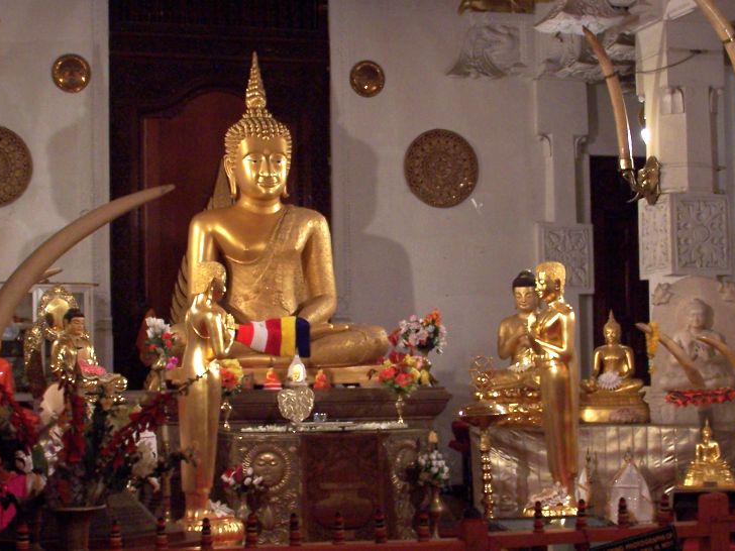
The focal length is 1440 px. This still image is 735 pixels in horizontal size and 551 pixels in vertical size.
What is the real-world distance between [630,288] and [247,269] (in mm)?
3477

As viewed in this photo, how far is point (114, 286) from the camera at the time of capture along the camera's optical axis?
10.1 meters

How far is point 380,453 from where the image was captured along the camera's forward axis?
745 centimetres

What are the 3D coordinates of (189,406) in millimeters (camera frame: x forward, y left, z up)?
(6810, 846, -620)

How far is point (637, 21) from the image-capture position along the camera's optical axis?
9.17 metres

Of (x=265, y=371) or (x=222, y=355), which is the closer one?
(x=222, y=355)

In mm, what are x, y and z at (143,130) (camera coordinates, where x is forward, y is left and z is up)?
(10223, 1594, 1033)

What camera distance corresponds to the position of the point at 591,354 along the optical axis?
10908 mm

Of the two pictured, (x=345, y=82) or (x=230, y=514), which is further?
(x=345, y=82)

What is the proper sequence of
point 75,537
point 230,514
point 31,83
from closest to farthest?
point 75,537, point 230,514, point 31,83

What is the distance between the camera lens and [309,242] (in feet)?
31.6

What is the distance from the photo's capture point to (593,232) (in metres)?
11.1

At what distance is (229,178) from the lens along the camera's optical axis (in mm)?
9657

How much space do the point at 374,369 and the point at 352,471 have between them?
3.98 ft

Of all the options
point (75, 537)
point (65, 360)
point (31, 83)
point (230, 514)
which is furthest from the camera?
point (31, 83)

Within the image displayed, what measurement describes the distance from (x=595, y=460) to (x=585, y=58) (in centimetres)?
339

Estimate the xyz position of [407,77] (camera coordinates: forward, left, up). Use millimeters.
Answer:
(10703, -296, 1476)

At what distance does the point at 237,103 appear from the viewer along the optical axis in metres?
10.5

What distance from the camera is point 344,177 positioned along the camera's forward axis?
414 inches

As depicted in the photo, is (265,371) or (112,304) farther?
(112,304)

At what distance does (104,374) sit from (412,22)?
4116mm

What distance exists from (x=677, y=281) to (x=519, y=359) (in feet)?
3.63

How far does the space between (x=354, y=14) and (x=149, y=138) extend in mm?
1784
